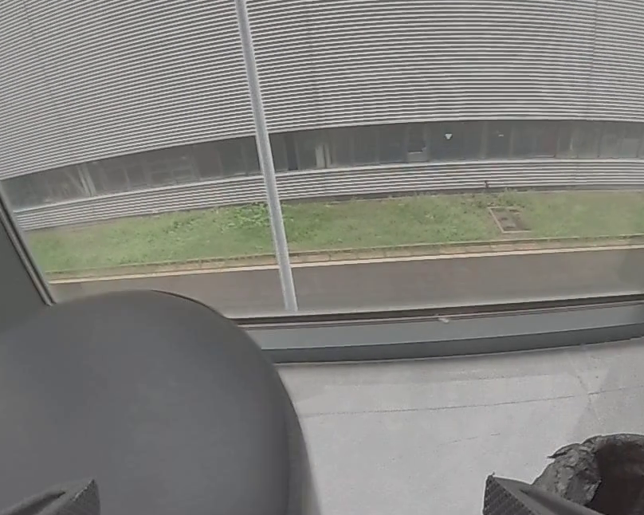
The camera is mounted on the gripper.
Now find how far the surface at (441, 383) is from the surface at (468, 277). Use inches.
9

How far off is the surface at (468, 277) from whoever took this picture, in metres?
0.81

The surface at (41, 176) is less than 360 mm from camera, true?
Nope

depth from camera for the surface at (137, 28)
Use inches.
22

